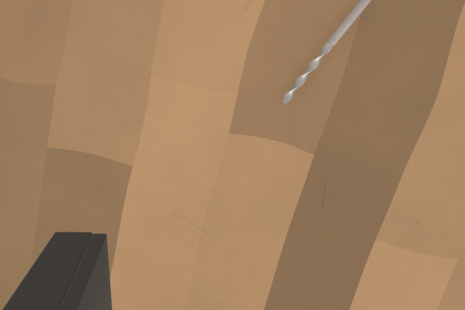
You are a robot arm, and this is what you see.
How far does the arm still need to advance before the fingertips are even with the drill bit near [330, 43]?
Approx. 11.8 centimetres.
What depth would a depth sensor at the camera report for the point at [194, 264]?
Approx. 24.0 centimetres.
Does the drill bit near [330, 43] sit on the left-hand side of the gripper in this picture?
No.
What direction, left or right, puts the gripper in line with the point at [194, 264]?
Left.
What's the camera depth reading for the point at [29, 258]?
Approx. 24.5 centimetres.
State the lateral offset of the point at [29, 258] with respect to the gripper tips.
9.5 centimetres to the left.
